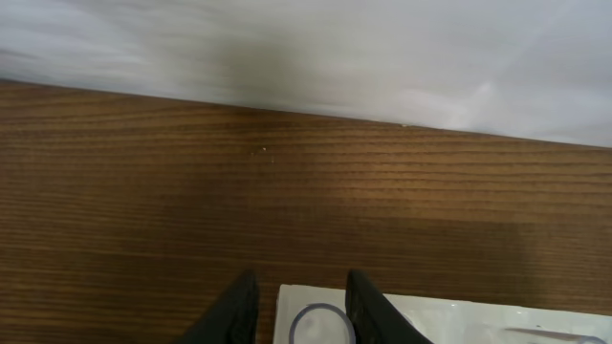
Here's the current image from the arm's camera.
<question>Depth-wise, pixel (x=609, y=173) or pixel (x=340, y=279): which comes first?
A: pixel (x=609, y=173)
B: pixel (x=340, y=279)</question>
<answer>B</answer>
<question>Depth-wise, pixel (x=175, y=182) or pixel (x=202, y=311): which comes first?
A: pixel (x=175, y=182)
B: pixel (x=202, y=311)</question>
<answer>B</answer>
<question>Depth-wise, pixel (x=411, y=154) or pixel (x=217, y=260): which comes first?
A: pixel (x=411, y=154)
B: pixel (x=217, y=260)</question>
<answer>B</answer>
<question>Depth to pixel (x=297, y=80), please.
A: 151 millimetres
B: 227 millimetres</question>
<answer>B</answer>
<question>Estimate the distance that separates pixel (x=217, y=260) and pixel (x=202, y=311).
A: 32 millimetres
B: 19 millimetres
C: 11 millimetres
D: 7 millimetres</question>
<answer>A</answer>
